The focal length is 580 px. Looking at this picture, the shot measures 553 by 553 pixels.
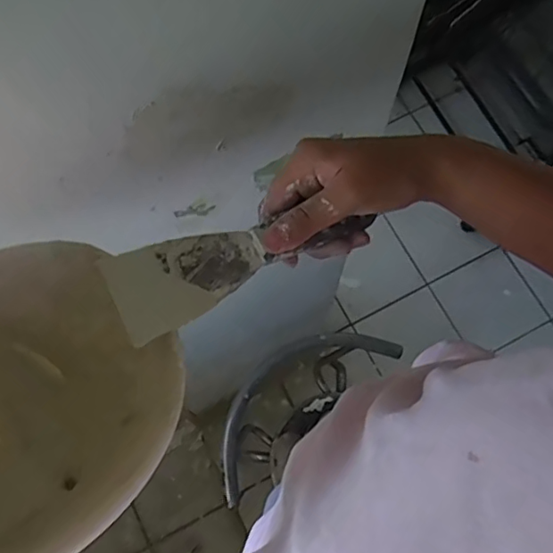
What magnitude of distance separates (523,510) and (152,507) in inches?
72.32

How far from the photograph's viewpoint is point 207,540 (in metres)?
1.81

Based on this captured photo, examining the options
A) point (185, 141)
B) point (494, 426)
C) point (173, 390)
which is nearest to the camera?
point (494, 426)

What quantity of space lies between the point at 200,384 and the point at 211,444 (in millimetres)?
194

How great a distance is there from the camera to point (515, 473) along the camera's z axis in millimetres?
202

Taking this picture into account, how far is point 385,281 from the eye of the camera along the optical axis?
2.00 m

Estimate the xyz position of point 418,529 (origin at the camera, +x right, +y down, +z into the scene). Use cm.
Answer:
(5.1, 9.1, 20.8)

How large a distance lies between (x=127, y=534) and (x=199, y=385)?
1.662 ft

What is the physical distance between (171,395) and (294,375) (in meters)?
1.62

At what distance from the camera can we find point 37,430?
1.276ft

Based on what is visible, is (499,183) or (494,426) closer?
(494,426)

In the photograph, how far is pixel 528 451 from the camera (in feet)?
0.67

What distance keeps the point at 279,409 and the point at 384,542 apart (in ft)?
5.57

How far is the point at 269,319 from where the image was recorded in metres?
1.33

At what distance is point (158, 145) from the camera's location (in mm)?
443

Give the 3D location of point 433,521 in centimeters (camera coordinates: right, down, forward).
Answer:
(5.6, 8.8, 20.7)

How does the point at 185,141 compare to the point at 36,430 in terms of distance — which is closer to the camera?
the point at 36,430

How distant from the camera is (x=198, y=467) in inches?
73.34

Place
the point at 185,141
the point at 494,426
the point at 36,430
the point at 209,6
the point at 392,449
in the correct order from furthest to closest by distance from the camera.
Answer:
the point at 209,6 → the point at 185,141 → the point at 36,430 → the point at 392,449 → the point at 494,426

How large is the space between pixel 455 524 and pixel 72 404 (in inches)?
11.56

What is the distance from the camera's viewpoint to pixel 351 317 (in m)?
2.05

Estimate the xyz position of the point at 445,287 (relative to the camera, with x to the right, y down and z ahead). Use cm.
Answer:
(58.4, 3.9, 198.9)

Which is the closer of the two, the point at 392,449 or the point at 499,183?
the point at 392,449
